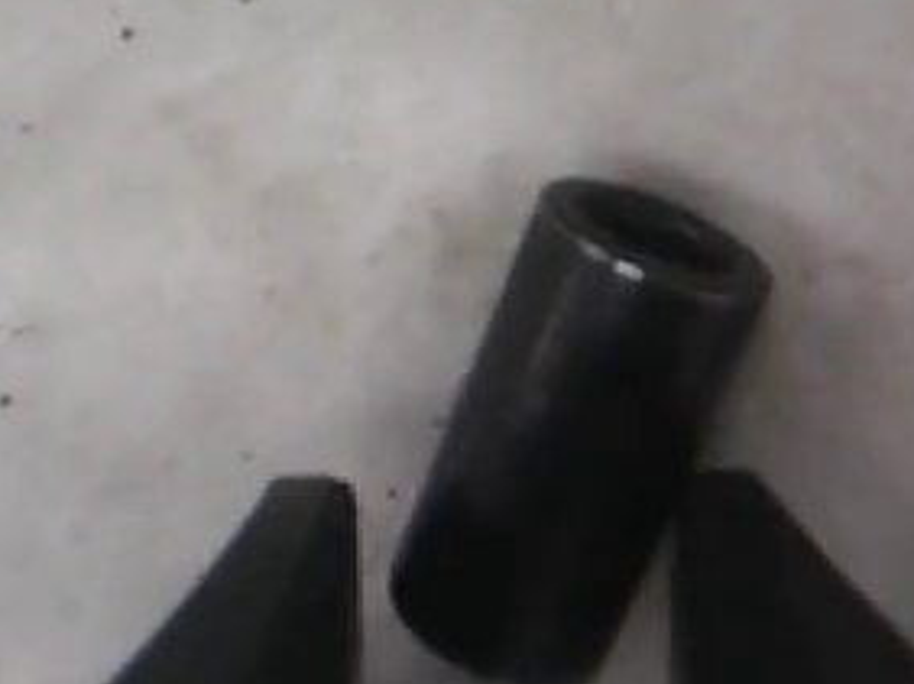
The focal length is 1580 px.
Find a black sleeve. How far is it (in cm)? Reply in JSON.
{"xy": [581, 429], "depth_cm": 10.8}
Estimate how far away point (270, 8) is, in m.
0.120
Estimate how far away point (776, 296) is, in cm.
11.9
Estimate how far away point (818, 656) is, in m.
0.088
